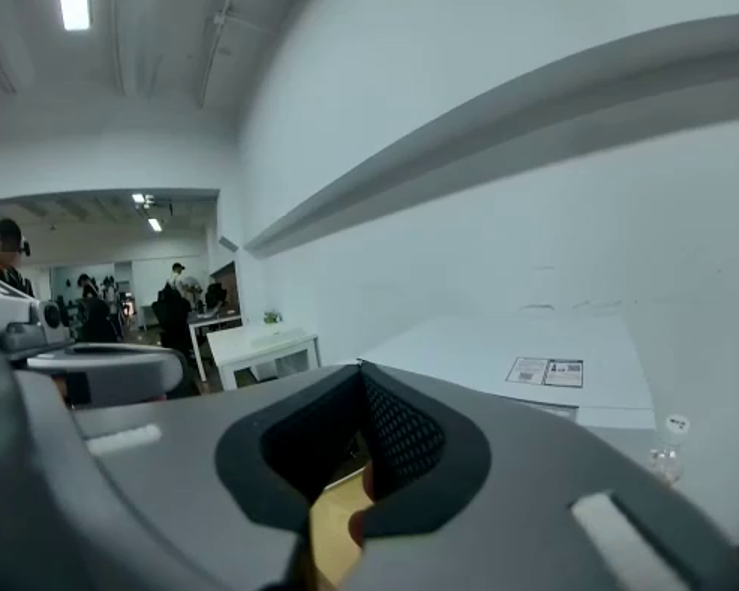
<question>At what distance from the camera does point (460, 237) appear?
(A) 105 centimetres
(B) 63 centimetres</question>
<answer>(B)</answer>
<question>The microwave at (541, 344) — depth?
(A) 33 centimetres
(B) 17 centimetres</question>
<answer>(A)</answer>
<question>What distance separates point (444, 126) from the camera?
(A) 22 centimetres
(B) 47 centimetres</question>
<answer>(B)</answer>
<question>Could you check which is nearer to the camera, point (152, 278) or point (242, 302)?
(A) point (242, 302)
(B) point (152, 278)</question>
<answer>(A)</answer>
<question>Out of point (438, 69) and point (224, 371), which one is the farther away?
(A) point (224, 371)
(B) point (438, 69)</question>
<answer>(A)</answer>
<question>I need to know: is point (552, 276) over 29 centimetres from the camera?
(A) No
(B) Yes</question>
<answer>(B)</answer>
